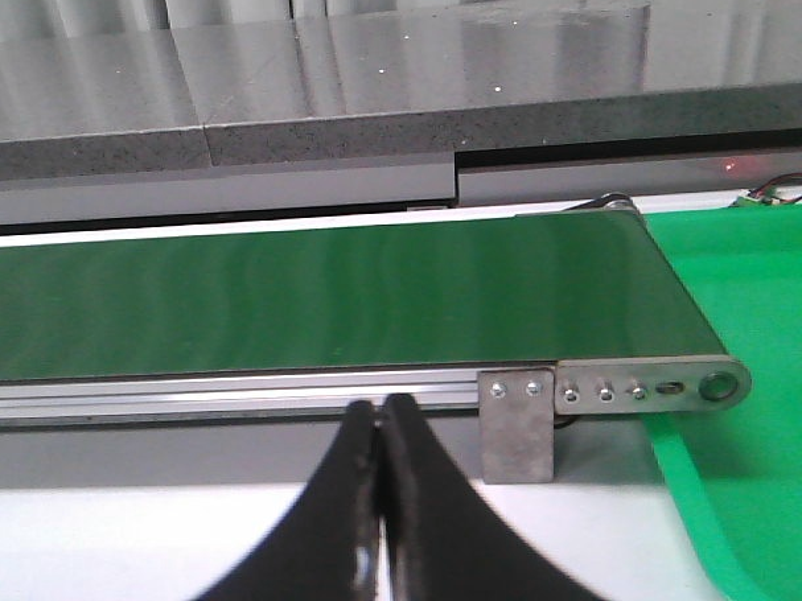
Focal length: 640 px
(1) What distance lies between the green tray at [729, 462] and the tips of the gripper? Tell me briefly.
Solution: The green tray at [729, 462] sits 272 millimetres from the gripper's fingertips.
